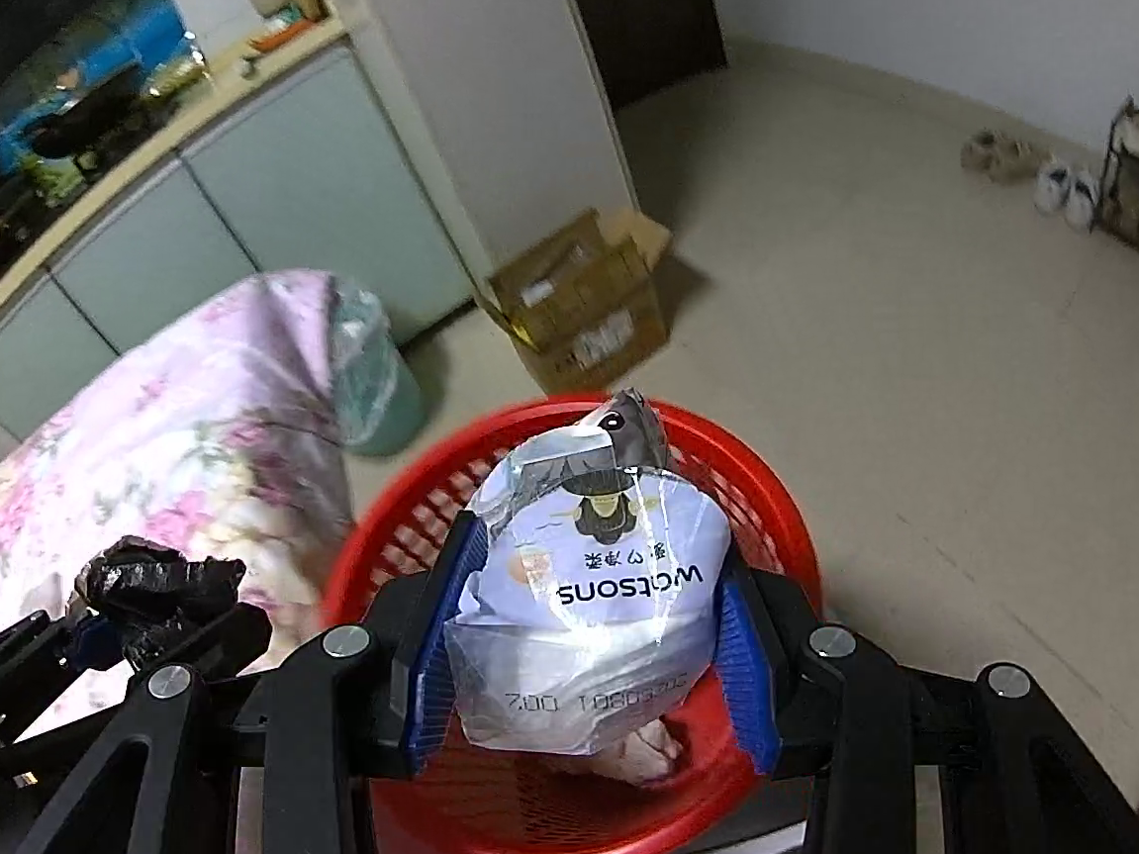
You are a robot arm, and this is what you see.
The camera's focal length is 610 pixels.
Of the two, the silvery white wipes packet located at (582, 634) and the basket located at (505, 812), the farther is the basket.
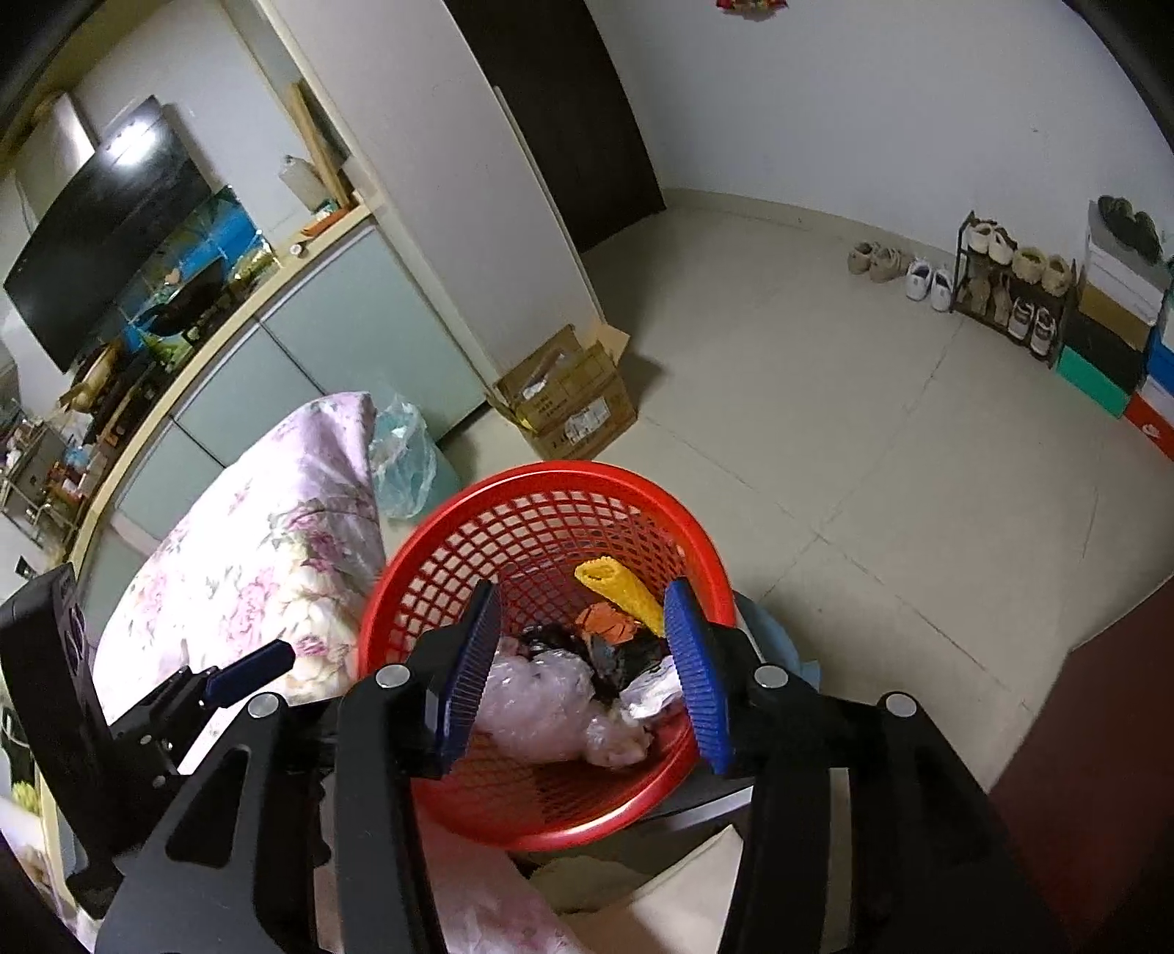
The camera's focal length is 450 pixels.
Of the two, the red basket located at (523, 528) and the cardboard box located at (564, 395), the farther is the cardboard box.
